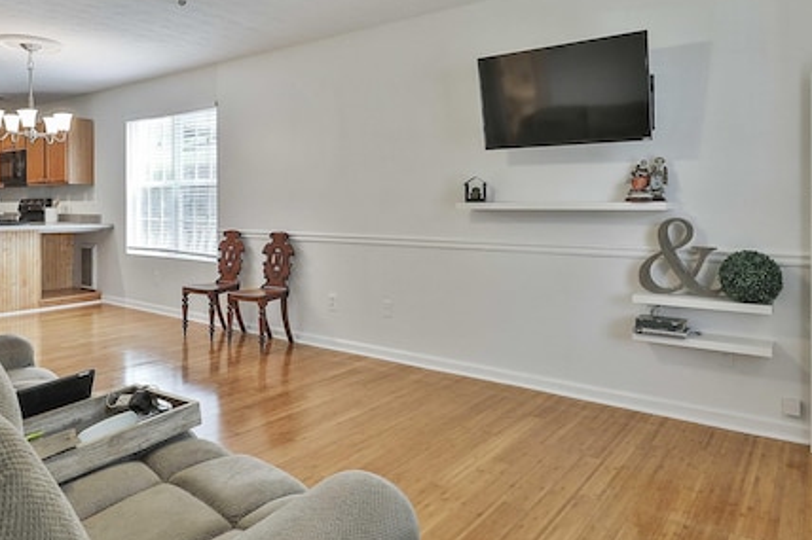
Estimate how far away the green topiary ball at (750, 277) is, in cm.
294.9
